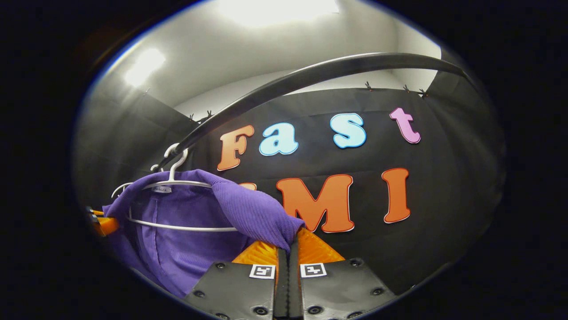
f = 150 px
Input: Using depth, how far is pixel (x=183, y=151) from the rail seen at (x=310, y=80)?
Output: Measured in 3D, the distance from pixel (x=183, y=151) to the rail seen at (x=310, y=80) is 28.1 cm.
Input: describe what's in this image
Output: A fisheye view of a gripper by a purple garment on a white hanger, with a curved black rail and colorful letters on a black backdrop behind it.
Input: Length of the straight line joining pixel (x=379, y=110) and pixel (x=352, y=192)?
Output: Straight-line distance, pixel (x=379, y=110) to pixel (x=352, y=192): 65.3 cm.
Input: Which lies at the greater depth: pixel (x=189, y=168) or the rail seen at (x=310, y=80)?
Output: Between pixel (x=189, y=168) and the rail seen at (x=310, y=80), the object deeper in the scene is pixel (x=189, y=168).
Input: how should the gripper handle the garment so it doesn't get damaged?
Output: Pinch the fabric gently and move it slowly so it doesn't snag or stretch.
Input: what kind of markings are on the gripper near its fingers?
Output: black and white square fiducial tags
